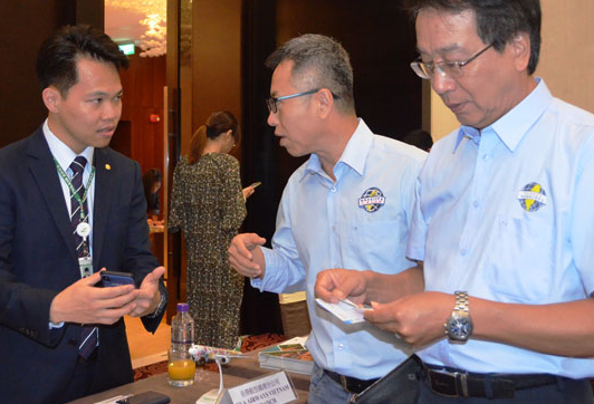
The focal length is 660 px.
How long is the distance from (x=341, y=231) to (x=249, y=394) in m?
0.55

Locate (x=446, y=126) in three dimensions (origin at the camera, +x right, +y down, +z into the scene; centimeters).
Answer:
(113, -57, 497)

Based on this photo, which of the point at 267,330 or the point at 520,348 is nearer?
the point at 520,348

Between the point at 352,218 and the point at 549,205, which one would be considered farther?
the point at 352,218

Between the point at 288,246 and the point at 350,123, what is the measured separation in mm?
470

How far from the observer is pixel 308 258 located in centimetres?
208

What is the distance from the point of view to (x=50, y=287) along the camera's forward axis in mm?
2019

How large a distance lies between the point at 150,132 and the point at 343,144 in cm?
1064

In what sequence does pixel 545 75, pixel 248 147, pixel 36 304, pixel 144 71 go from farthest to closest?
1. pixel 144 71
2. pixel 248 147
3. pixel 545 75
4. pixel 36 304

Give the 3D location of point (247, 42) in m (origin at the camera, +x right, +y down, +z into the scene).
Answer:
(-0.47, -1.52, 6.24)

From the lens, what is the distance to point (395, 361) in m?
1.86

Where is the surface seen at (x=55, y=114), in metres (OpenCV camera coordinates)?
(-0.80, -0.29, 2.17)

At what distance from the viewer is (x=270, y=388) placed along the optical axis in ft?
6.63

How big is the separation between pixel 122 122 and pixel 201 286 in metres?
7.19

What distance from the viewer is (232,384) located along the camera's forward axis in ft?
7.10

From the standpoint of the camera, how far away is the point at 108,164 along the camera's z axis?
2.24 meters

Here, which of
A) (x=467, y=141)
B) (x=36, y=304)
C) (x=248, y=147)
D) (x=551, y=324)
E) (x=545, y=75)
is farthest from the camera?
(x=248, y=147)

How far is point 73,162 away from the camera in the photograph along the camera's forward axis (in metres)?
2.16

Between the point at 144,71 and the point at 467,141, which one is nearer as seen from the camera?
the point at 467,141

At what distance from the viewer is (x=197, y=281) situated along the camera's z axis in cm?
550

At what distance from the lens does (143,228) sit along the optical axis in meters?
2.35

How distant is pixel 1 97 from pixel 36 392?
269 centimetres

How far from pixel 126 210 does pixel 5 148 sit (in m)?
0.43
